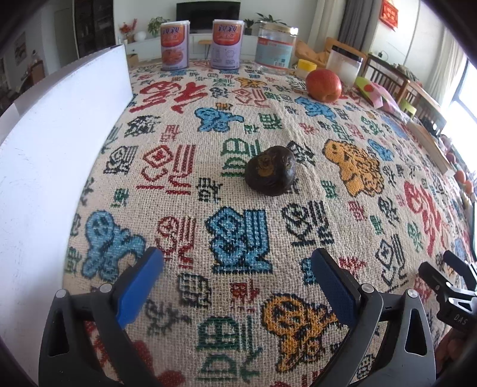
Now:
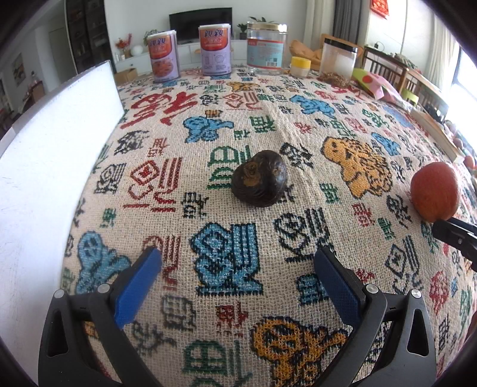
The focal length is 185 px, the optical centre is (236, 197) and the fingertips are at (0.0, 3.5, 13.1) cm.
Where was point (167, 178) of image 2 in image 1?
[182, 163]
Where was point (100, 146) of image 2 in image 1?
[109, 128]
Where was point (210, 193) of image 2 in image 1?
[223, 180]
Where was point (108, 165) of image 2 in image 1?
[119, 147]
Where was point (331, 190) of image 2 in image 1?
[330, 187]
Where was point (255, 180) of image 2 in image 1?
[269, 171]
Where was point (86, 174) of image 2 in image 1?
[95, 155]
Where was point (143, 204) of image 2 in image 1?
[158, 186]
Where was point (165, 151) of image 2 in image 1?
[178, 137]
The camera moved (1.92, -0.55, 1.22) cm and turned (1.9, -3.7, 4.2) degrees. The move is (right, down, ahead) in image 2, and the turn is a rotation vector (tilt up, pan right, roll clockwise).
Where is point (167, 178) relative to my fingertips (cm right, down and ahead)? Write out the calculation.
Match in image 1: (182, 163)
Lens distortion: small
Corrected for the turn = (182, 163) rotated by (-1.9, 3.7, -4.2) degrees = (193, 173)
Parallax in x = 193 - 167 = 26 px
Pixels from centre = 193 - 236 = -43 px
Depth = (focal length * move right - pixels from centre * move ahead) / parallax = (185 * 1.92 - (-43) * 1.22) / 26 = (355.2 - (-52.46)) / 26 = 407.66 / 26 = 15.7 cm
Right of the camera ~ -6.1 cm
Down from the camera ~ -1.7 cm
Offset = (right, down, depth) - fingertips = (-6.1, -1.7, 15.7) - (0.0, 3.5, 13.1) = (-6.1, -5.2, 2.6) cm
Would the fingertips close on that exact spot? no
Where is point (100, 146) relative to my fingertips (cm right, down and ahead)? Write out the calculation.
Match in image 1: (109, 128)
Lens distortion: too large to triangulate
Depth by eye ~ 17.9 cm
Right of the camera ~ -17.1 cm
Down from the camera ~ -6.4 cm
Offset = (right, down, depth) - fingertips = (-17.1, -6.4, 17.9) - (0.0, 3.5, 13.1) = (-17.1, -9.9, 4.8) cm
Would the fingertips close on that exact spot? no
